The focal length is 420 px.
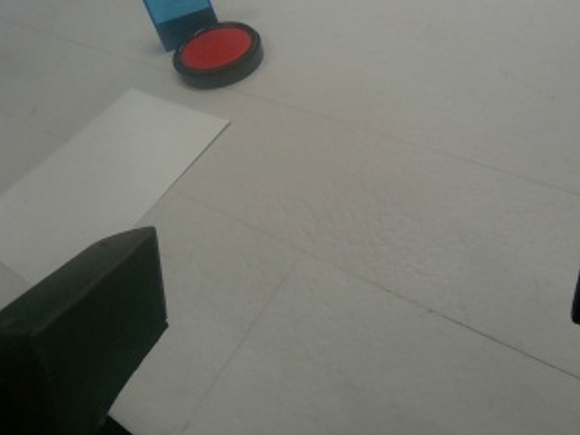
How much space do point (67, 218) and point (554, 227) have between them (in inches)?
10.72

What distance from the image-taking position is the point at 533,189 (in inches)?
8.08

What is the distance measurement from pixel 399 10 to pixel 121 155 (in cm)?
24.0

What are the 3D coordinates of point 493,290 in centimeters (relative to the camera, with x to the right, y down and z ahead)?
(9.2, 3.3, 18.0)

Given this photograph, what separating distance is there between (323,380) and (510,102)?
0.653 ft

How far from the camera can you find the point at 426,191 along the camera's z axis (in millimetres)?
219

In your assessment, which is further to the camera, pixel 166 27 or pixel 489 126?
pixel 166 27

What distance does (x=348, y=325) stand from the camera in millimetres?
186

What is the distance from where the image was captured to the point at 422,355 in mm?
171

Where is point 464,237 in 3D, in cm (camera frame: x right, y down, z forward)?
(8.7, 1.0, 19.8)

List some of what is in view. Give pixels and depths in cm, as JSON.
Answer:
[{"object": "small blue box", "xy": [176, 12], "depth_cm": 33.4}, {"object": "white paper sheet", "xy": [98, 182], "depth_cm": 27.7}]

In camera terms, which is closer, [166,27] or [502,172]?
[502,172]

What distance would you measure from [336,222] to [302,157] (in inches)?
2.12

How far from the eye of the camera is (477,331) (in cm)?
17.2

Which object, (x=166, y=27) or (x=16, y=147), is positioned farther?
(x=166, y=27)

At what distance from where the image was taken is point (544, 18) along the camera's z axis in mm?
284

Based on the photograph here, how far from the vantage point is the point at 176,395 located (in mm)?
186

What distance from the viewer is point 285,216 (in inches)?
9.03
